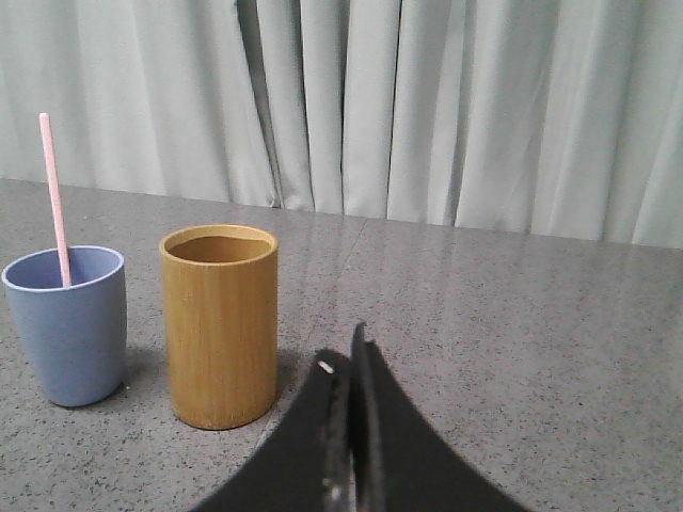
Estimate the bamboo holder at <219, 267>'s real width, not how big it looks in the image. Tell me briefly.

The true width of the bamboo holder at <219, 267> is 3.0 in.

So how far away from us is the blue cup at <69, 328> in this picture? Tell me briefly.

The depth of the blue cup at <69, 328> is 14.3 in.

